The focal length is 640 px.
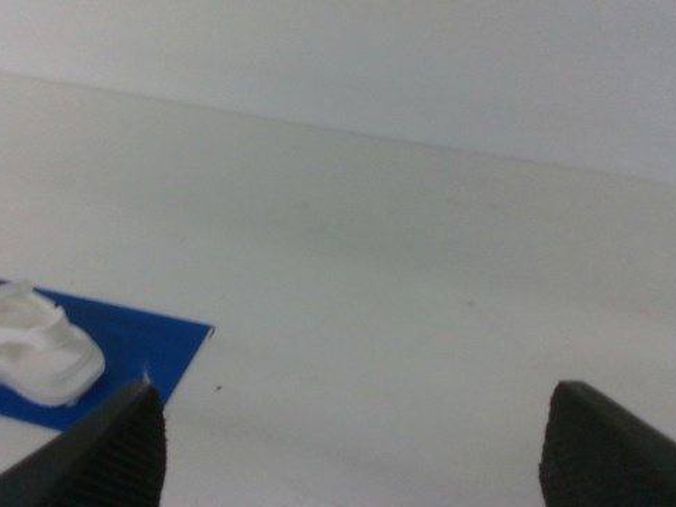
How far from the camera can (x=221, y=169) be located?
1.875 ft

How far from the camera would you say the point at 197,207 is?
528 millimetres

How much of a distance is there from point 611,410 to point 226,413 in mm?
296

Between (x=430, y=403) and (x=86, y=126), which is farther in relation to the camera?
(x=86, y=126)

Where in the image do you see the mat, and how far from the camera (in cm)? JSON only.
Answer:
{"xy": [142, 345], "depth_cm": 40.6}

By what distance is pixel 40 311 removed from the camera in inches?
14.16

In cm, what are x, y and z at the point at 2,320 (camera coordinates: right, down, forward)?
(-18.5, 3.7, 35.0)

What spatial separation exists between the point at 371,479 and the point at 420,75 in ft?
1.245

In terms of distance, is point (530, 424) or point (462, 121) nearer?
point (530, 424)

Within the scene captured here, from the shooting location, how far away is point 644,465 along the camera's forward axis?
0.087m

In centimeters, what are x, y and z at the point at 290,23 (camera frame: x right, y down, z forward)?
(-4.3, -20.9, 57.9)

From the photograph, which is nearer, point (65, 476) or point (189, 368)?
point (65, 476)

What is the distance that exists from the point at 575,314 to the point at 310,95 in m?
0.325

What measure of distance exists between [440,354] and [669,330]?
0.161 meters

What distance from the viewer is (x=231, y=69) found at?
2.045 ft

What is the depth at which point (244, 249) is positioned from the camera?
0.486 m

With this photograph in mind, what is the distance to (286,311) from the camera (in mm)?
434

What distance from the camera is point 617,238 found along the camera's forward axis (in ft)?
1.711
